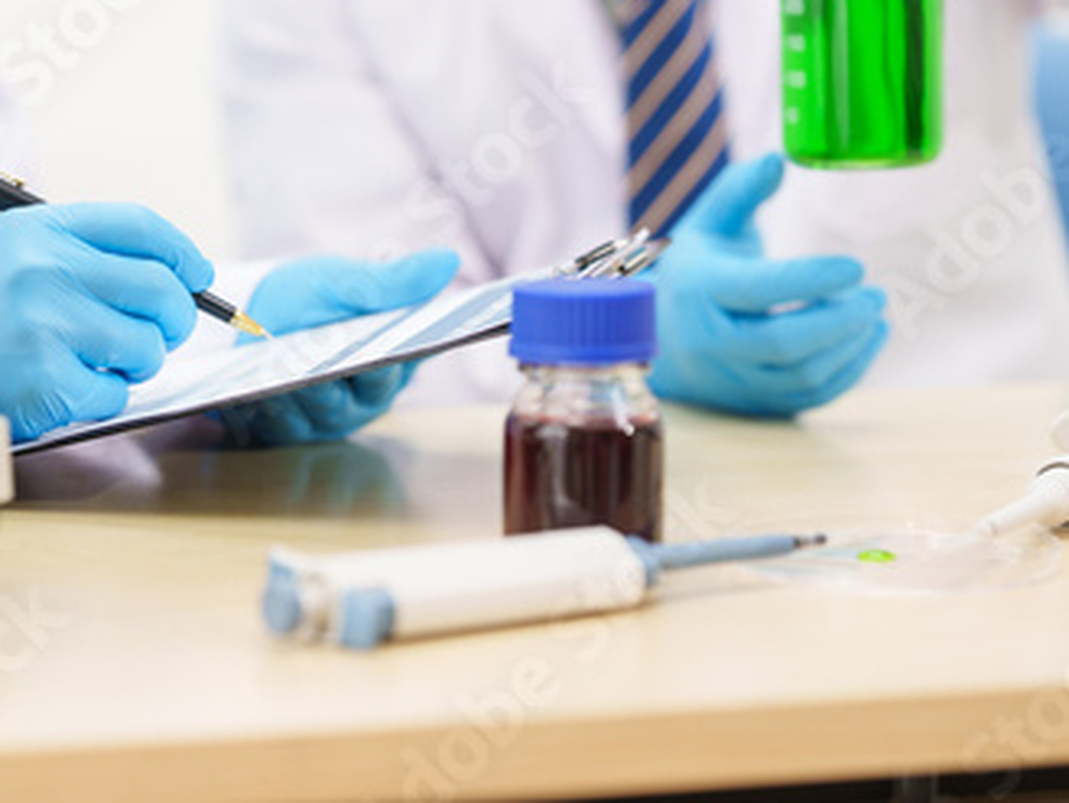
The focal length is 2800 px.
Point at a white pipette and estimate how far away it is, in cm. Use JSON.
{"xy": [479, 580], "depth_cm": 90.5}
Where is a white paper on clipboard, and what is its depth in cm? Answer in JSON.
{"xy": [339, 352], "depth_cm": 108.4}
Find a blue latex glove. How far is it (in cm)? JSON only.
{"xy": [63, 313], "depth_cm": 107.2}
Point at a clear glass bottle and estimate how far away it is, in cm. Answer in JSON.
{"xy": [859, 30], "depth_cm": 121.2}
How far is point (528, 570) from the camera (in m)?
0.913
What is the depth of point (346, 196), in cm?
175.0
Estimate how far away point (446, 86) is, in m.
1.765
